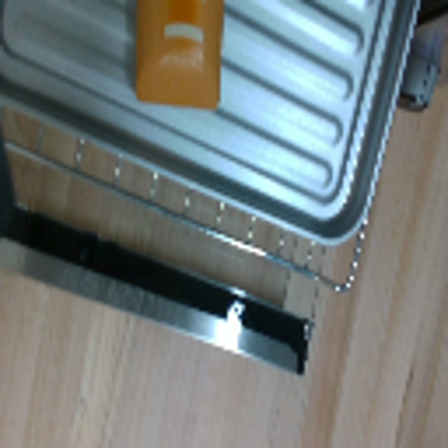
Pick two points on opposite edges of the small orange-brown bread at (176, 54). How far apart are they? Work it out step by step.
Real span ≈ 4.4 cm
Edge pixels: (138, 54), (218, 54)
Span in the image = 218 - 138 = 80 px
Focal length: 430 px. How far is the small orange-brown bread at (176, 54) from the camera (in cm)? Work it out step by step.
Depth = focal length * real span / span in the image = 430 * 4.4 / 80 = 23.7 cm
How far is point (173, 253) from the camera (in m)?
0.35
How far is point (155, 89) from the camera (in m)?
0.24
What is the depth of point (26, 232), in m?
0.31
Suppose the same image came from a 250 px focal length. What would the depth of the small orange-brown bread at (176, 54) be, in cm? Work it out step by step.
Depth = focal length * real span / span in the image = 250 * 4.4 / 80 = 13.8 cm
